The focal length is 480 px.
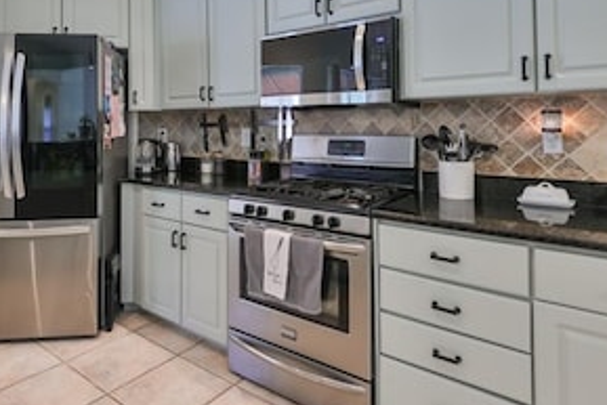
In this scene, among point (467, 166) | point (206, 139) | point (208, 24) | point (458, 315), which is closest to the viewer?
point (458, 315)

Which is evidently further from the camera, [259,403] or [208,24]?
[208,24]

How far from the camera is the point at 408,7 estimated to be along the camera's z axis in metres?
2.08

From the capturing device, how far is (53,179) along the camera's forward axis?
2.62 metres

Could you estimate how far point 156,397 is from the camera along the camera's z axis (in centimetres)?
234

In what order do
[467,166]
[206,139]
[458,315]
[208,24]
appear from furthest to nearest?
[206,139] → [208,24] → [467,166] → [458,315]

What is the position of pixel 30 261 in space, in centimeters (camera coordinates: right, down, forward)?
(-154, 31, 266)

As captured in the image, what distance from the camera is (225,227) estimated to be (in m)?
2.54

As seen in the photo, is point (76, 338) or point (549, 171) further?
point (76, 338)

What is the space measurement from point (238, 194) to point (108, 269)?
1.04 m

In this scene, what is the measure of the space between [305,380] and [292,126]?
1321 millimetres

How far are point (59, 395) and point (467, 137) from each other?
2.22 metres

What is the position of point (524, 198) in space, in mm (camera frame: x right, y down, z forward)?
(879, -45, 2063)

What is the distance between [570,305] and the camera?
1632 mm

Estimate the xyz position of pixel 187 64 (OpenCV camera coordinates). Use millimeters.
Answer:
(-768, -923, 2984)

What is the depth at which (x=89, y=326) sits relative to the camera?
2.80 m

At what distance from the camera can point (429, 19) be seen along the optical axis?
2.04 m

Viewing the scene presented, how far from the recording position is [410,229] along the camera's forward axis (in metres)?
1.90

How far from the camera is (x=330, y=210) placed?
81.7 inches

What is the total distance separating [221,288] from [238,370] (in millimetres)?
392

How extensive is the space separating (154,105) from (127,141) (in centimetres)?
32

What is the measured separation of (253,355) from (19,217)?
1.48m
